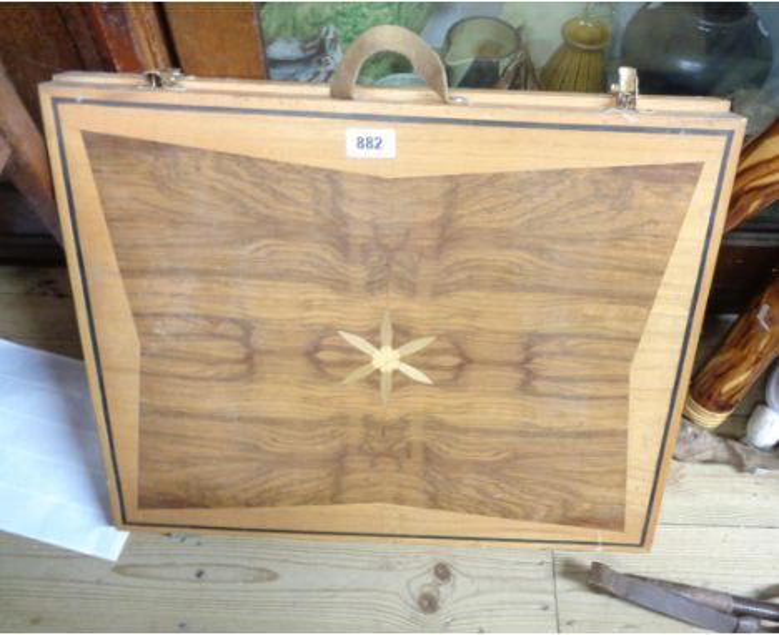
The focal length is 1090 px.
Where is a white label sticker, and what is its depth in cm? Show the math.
Location: (370, 143)
Opposite edges: (347, 142), (393, 143)
Size in pixels = √((393 - 347)² + (143 - 142)²) = 46 px
True size ≈ 3.4 cm
Depth = focal length × true size / size in pixels = 1090 × 3.4 / 46 = 80.6 cm
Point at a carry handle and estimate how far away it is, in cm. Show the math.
Location: (393, 45)
Opposite edges: (342, 62), (440, 59)
Size in pixels = √((440 - 342)² + (62 - 59)²) = 98 px
True size ≈ 6.9 cm
Depth = focal length × true size / size in pixels = 1090 × 6.9 / 98 = 76.7 cm
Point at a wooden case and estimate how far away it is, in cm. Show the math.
Location: (387, 303)
Opposite edges: (72, 283), (696, 323)
Size in pixels = √((696 - 72)² + (323 - 283)²) = 625 px
True size ≈ 48.3 cm
Depth = focal length × true size / size in pixels = 1090 × 48.3 / 625 = 84.2 cm
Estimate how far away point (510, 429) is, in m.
0.89
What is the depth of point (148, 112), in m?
0.78
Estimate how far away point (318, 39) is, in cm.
98.8
